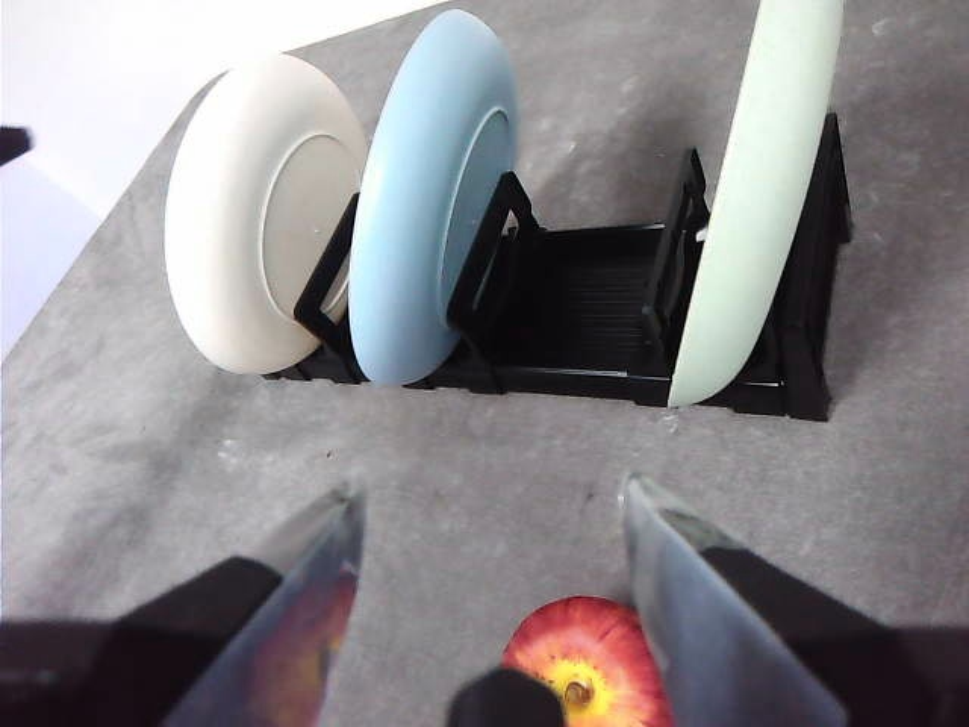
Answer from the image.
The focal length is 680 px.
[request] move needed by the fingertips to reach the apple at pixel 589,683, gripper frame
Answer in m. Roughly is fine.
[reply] 0.03 m right, 0.13 m down and 0.07 m forward.
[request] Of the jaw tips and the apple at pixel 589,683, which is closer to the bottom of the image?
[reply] The apple at pixel 589,683.
